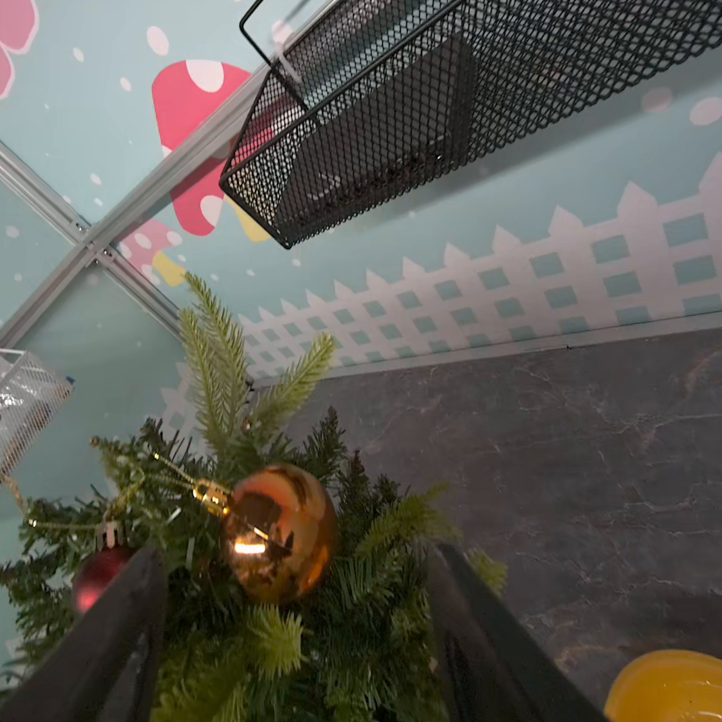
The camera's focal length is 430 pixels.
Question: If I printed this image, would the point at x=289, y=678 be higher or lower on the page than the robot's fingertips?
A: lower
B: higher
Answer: A

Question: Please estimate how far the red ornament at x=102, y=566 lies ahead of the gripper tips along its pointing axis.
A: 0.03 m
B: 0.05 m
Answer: B

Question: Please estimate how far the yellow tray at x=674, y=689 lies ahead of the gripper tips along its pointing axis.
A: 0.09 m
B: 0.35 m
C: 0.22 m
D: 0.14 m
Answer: A

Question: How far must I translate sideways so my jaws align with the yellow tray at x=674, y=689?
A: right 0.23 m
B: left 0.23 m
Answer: A

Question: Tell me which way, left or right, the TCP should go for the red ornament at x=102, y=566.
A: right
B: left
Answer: B

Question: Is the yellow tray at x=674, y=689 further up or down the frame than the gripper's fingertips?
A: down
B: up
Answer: A

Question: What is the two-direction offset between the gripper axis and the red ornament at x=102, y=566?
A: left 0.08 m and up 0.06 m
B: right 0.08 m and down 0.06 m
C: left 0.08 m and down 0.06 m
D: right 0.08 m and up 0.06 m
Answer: C

